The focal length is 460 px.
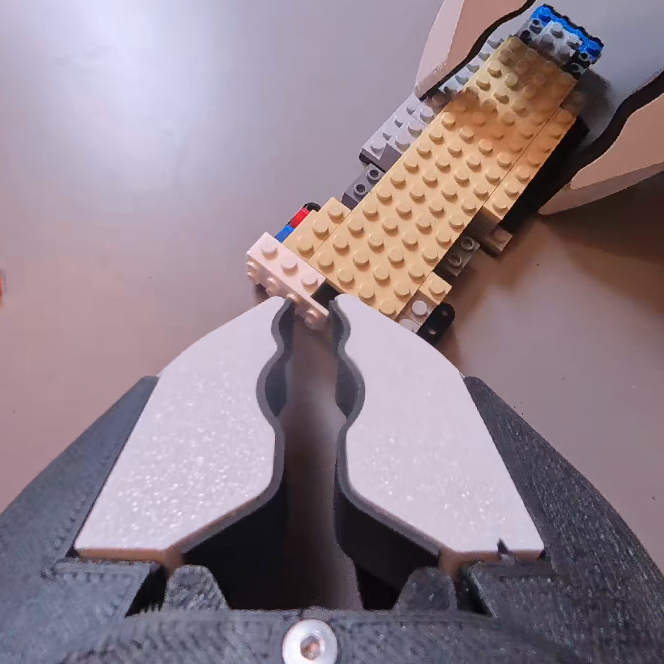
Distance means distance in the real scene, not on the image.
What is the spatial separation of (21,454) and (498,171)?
17.7 cm

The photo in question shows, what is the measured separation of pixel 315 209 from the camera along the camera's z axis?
0.528 feet

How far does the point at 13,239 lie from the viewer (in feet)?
0.488

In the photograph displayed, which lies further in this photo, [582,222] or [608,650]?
[582,222]

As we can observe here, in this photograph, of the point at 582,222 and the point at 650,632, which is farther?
the point at 582,222

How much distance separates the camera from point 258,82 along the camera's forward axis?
7.18 inches

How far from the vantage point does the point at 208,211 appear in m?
0.163

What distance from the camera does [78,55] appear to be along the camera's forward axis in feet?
0.565

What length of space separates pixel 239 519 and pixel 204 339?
0.162 ft

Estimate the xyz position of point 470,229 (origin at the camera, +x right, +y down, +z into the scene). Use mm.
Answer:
(50, -37, 170)

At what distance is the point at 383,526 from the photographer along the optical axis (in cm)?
6.8

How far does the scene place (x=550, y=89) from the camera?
0.581 feet

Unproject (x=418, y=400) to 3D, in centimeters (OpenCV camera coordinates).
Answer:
(1.7, 1.3, 9.1)

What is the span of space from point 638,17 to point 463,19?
14.1 centimetres

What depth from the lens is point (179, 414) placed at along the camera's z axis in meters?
0.085

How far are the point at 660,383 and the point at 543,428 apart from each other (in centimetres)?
5.0

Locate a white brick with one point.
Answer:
(286, 272)
